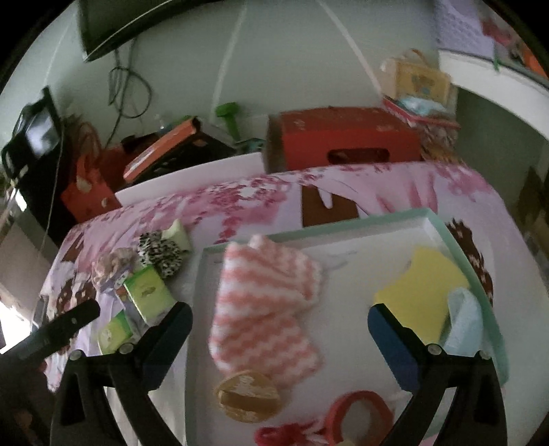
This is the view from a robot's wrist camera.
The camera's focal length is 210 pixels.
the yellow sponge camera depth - 0.15 metres
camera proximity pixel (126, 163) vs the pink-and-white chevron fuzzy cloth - the pink-and-white chevron fuzzy cloth
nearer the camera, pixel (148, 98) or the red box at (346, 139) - the red box at (346, 139)
